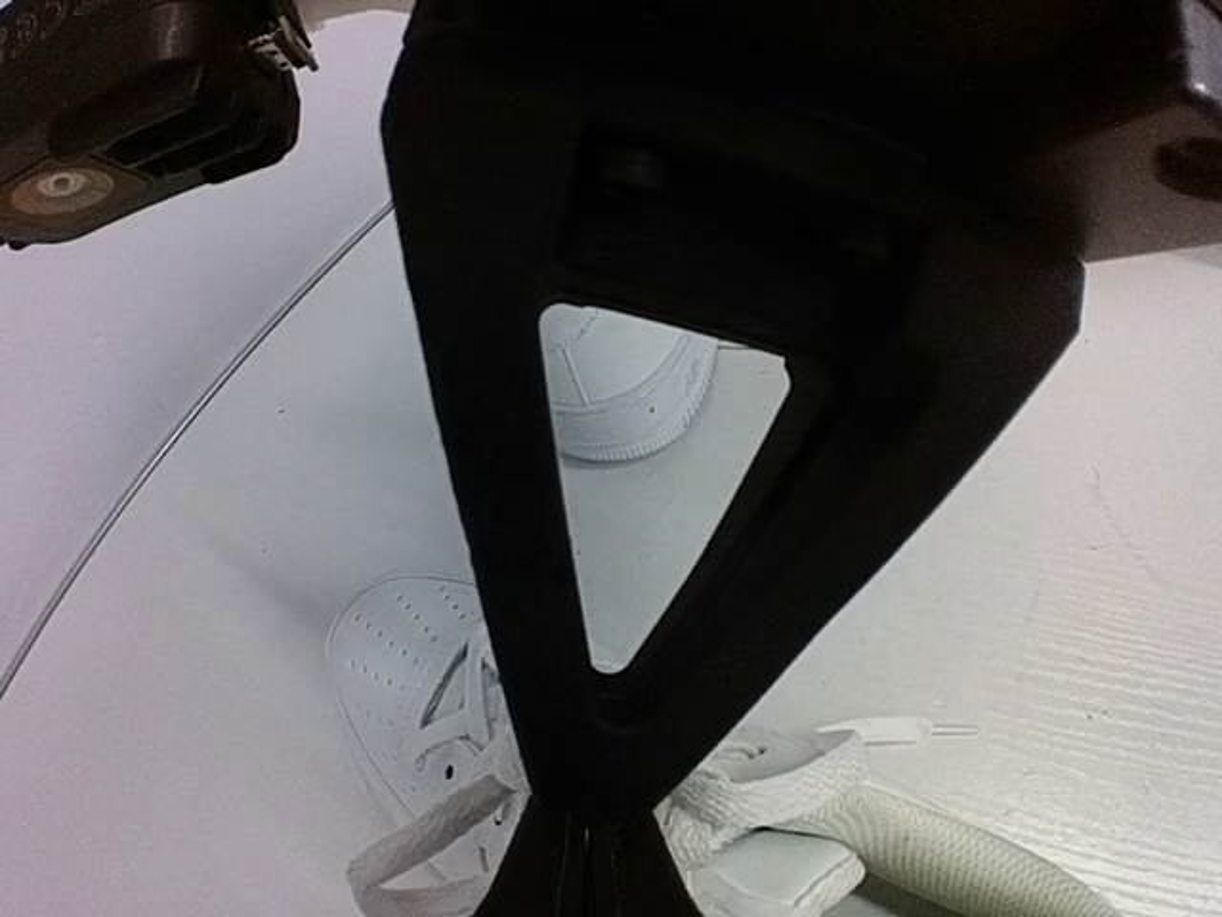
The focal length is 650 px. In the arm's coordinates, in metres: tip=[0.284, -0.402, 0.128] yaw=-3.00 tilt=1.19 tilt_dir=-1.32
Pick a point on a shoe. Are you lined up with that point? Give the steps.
Shoe: at (631, 377)
Spot straight below the gripper: (597, 775)
Error right in the picture ≈ -0.005 m, ignoring height (the point only appears right of the landing spot because of the viewpoint)
Error up in the picture ≈ 0.167 m
Picture right, in the arm's axes = (cos(yaw), sin(yaw)) = (cos(-3.00), sin(-3.00)) = (-0.990, -0.141)
Picture up, in the arm's axes = (-sin(yaw), cos(yaw)) = (0.141, -0.990)
Move = error right · picture right + error up · picture up = -0.005 · (-0.990, -0.141) + 0.167 · (0.141, -0.990) = (0.028, -0.165) m
Target = tip + move = (0.284, -0.402) + (0.028, -0.165) = (0.312, -0.567) m
Distance to move = √(0.028² + (-0.165)²) = 0.167 m
Lined up (within 0.02 m)? 0.167 ≥ 0.02, so no
